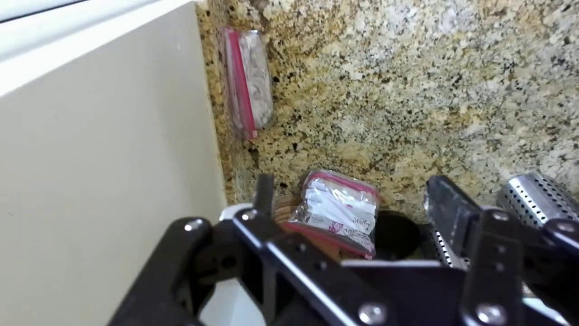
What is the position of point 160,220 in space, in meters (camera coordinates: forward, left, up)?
(0.375, 0.148, -0.065)

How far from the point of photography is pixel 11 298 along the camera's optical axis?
194 millimetres

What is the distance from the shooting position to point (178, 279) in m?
0.088

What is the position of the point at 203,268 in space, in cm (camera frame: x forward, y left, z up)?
(11.1, 2.9, -3.5)

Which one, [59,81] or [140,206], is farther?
[140,206]

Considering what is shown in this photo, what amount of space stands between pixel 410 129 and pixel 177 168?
0.441 metres

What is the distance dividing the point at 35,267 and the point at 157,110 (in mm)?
192

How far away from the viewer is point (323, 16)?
543 millimetres

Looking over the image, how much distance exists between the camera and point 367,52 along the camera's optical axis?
0.569m

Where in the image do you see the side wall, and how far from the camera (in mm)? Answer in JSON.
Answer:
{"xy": [139, 157], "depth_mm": 324}

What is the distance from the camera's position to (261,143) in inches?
26.71

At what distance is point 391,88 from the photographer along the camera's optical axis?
1.965ft

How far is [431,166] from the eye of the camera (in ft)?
2.235

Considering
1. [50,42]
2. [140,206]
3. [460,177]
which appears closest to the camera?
[50,42]

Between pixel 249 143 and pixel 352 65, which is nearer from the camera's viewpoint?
pixel 352 65

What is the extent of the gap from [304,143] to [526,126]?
1.365 feet

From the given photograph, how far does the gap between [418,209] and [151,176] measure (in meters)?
0.594

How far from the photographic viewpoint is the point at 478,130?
0.630m
